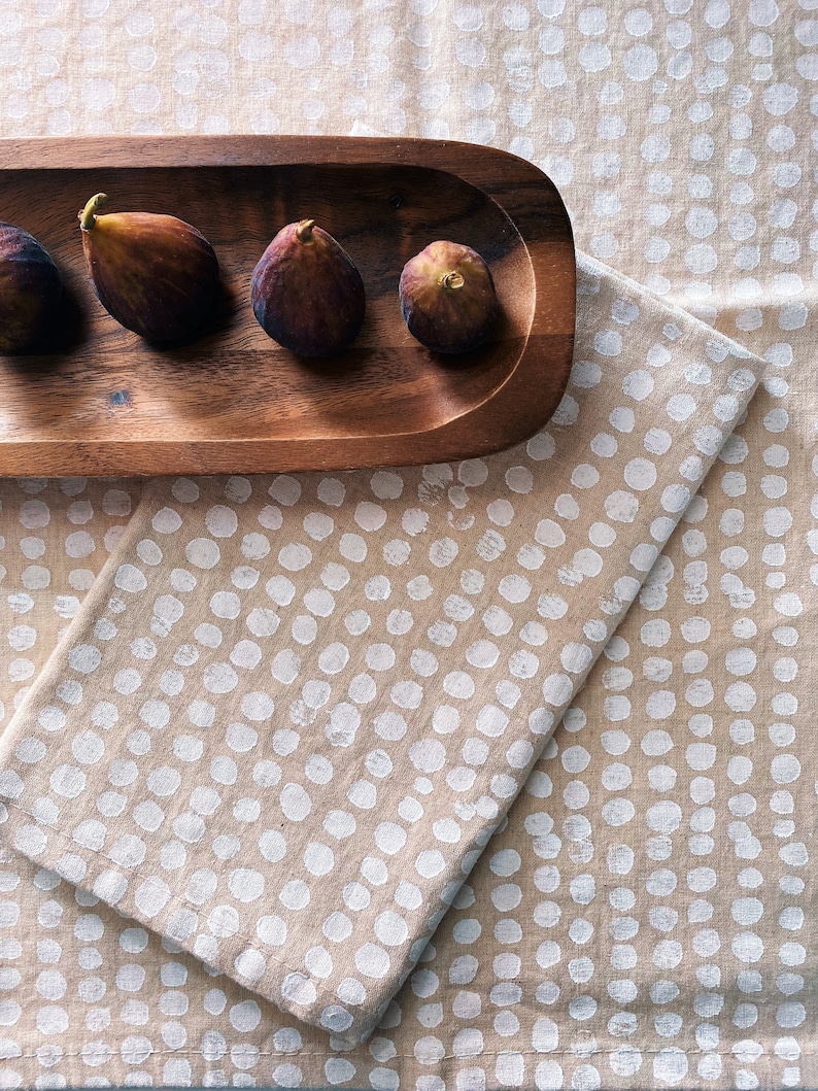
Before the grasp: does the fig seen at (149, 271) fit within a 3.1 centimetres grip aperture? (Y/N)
N
